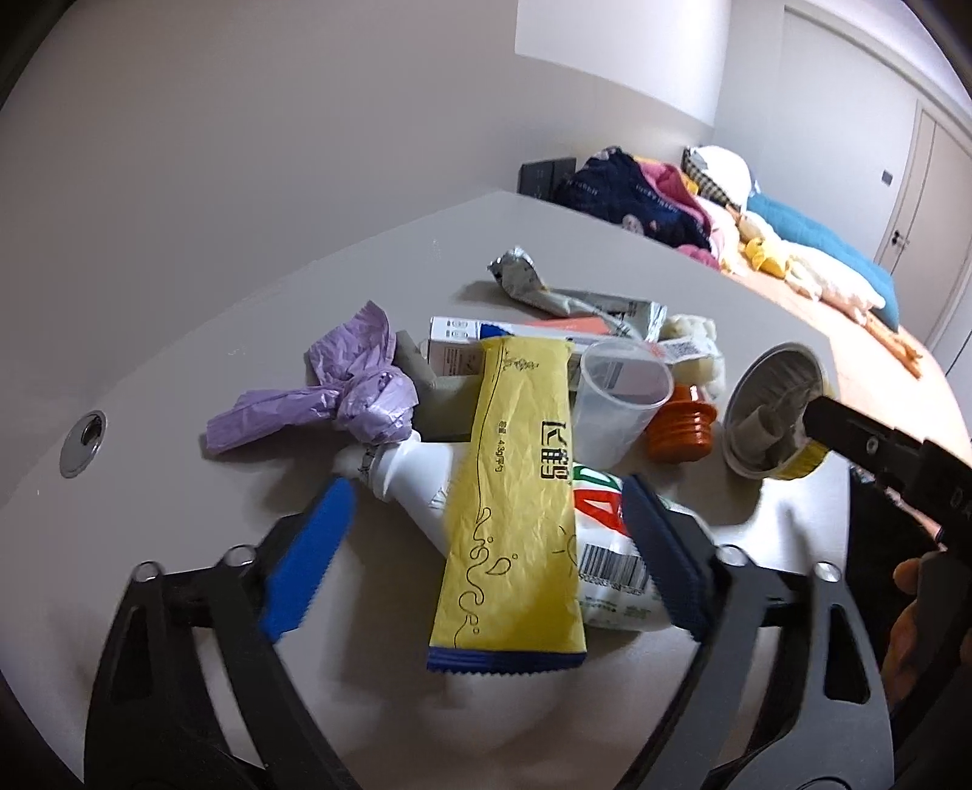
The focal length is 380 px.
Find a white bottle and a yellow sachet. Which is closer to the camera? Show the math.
White bottle: pixel (413, 473), depth ≈ 13.9 cm
Yellow sachet: pixel (508, 612), depth ≈ 9.8 cm
Depths: 9.8 < 13.9
Closer to the camera: yellow sachet
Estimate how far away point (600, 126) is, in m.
0.628
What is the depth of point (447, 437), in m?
0.172
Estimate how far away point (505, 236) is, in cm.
38.2
